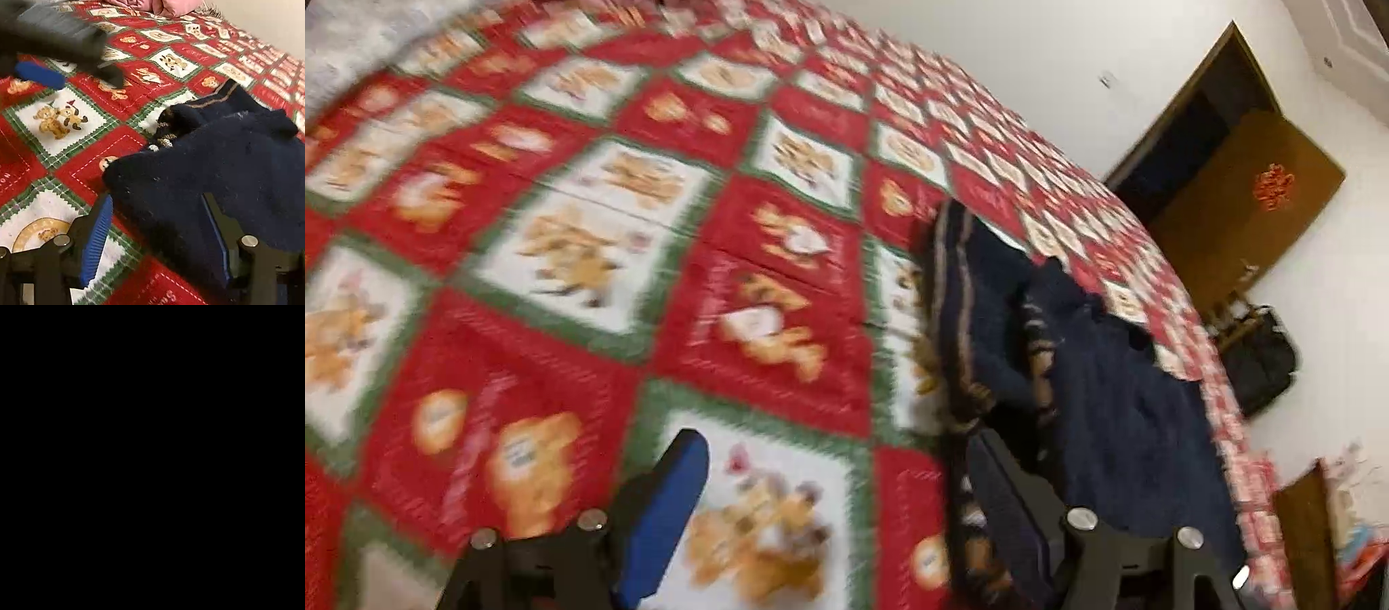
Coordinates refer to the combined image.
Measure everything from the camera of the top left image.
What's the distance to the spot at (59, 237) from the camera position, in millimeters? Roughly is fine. 79 millimetres.
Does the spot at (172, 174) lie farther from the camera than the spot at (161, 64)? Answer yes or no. No.
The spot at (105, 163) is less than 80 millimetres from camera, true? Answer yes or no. No.
